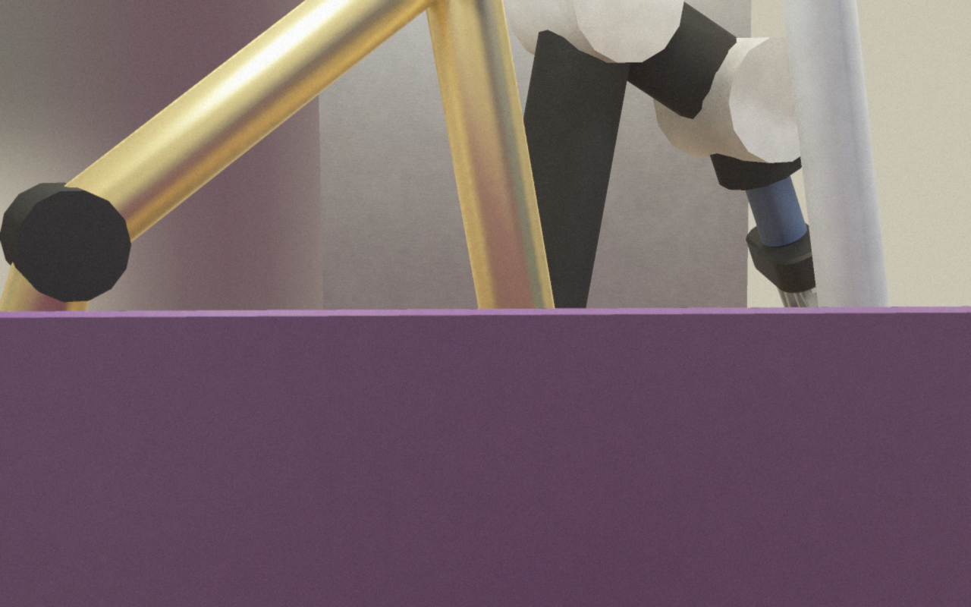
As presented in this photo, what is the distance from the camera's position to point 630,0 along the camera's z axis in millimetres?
1455

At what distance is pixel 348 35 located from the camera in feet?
3.777

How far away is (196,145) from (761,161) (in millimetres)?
580

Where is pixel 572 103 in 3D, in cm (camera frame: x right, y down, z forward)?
(7.3, -16.8, 146.9)

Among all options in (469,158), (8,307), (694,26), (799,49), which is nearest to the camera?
(8,307)

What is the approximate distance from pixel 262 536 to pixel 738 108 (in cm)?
76.0

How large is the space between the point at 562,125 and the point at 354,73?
42.13 inches

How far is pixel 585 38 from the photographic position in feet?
4.730

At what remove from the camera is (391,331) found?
2.757 ft

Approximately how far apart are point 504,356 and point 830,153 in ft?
1.843

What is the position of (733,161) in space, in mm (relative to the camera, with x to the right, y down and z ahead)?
(219, -126, 1545)

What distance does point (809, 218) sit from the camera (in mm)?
1358

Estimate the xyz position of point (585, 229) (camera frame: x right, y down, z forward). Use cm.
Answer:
(8.5, -6.3, 148.4)

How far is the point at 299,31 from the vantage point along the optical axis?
45.00 inches

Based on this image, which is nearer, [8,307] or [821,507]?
[821,507]

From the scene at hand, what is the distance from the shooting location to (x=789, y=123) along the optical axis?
1.510 m

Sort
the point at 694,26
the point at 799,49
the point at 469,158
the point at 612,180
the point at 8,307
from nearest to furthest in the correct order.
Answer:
the point at 8,307
the point at 469,158
the point at 799,49
the point at 694,26
the point at 612,180

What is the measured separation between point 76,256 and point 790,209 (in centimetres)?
73.3

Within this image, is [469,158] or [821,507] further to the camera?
[469,158]

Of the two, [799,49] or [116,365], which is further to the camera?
[799,49]

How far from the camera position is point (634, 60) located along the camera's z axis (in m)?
1.464

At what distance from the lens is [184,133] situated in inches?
43.83

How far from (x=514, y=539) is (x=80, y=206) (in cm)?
38.6
